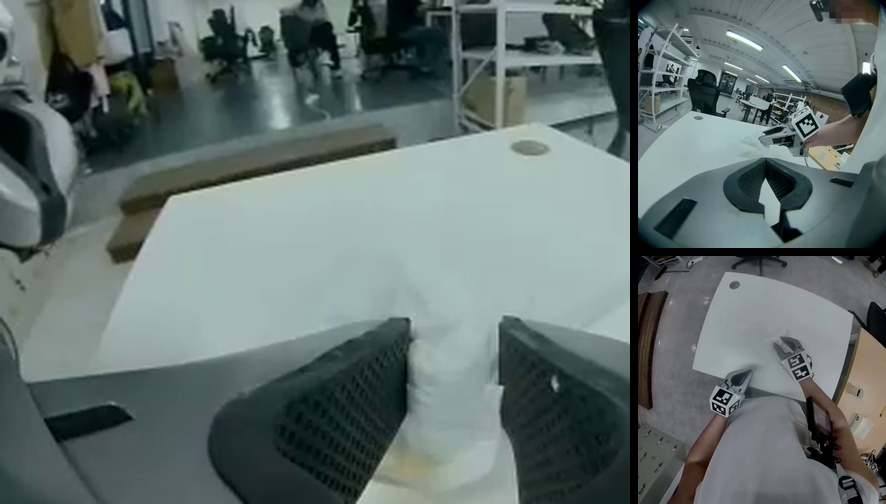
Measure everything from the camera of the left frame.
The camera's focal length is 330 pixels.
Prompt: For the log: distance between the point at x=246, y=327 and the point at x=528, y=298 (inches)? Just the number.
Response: 8.2

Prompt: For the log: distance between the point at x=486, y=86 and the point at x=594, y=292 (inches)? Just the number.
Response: 87.0

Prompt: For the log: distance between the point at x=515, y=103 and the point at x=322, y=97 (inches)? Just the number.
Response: 73.7

